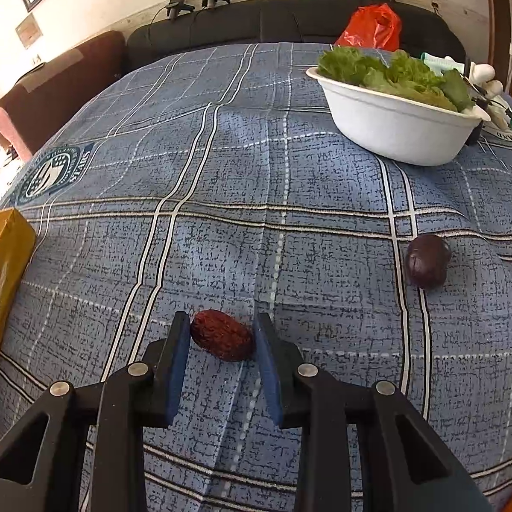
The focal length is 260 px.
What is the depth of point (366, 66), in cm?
13.3
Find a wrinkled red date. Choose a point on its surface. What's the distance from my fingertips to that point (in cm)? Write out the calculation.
Where the fingertips would meet: pixel (221, 324), depth ≈ 12.9 cm
Wrinkled red date: pixel (221, 340), depth ≈ 11.3 cm
Forward = object depth − fingertip depth = 11.3 − 12.9 = -1.6 cm
Right of the fingertips ≈ 0.0 cm
Down from the fingertips ≈ 0.3 cm
Straight-line distance = √(forward² + right² + down²) = √((-1.6)² + 0.0² + 0.3²) = 1.6 cm
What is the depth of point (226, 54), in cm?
38.7
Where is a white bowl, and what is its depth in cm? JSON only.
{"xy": [393, 132], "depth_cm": 12.2}
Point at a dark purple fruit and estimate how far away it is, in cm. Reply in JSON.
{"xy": [427, 260], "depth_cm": 10.1}
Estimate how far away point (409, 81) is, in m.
0.127
